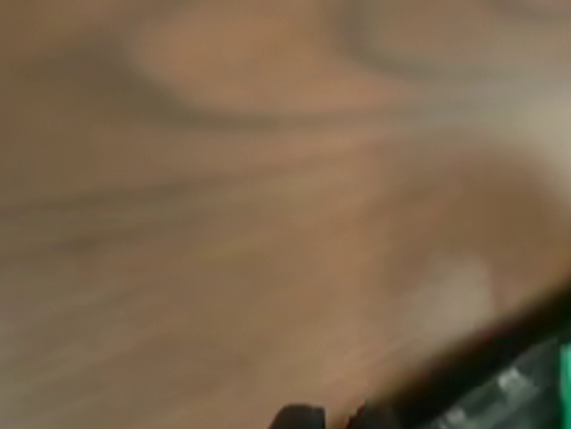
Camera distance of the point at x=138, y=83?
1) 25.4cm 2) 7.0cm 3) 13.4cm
1
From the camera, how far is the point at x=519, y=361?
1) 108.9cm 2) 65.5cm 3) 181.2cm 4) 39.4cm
4
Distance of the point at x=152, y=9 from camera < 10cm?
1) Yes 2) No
2
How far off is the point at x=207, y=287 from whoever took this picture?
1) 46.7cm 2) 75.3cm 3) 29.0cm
3
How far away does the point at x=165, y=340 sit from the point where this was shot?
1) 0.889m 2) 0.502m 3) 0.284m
3
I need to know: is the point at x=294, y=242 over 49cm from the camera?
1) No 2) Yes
1
